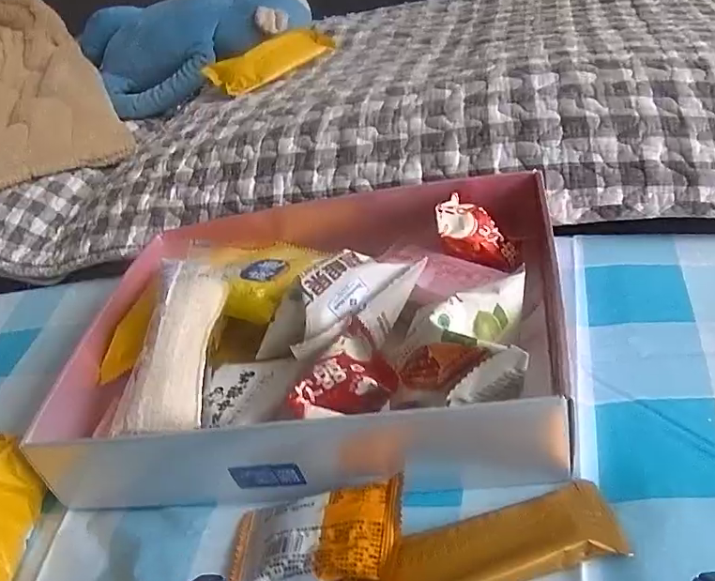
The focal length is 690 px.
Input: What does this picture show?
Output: An open box of wrapped snacks sits on a blue-and-white checked surface, with more packets around it and a quilted cover behind.
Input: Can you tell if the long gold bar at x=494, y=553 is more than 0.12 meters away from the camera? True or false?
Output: true
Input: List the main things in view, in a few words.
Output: Box, wrapped snacks, plush toy, checked quilt, tan cushion or blanket
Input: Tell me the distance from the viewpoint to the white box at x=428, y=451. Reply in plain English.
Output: The z-distance from the camera to the white box at x=428, y=451 is 0.262 meters.
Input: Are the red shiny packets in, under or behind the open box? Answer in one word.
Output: In
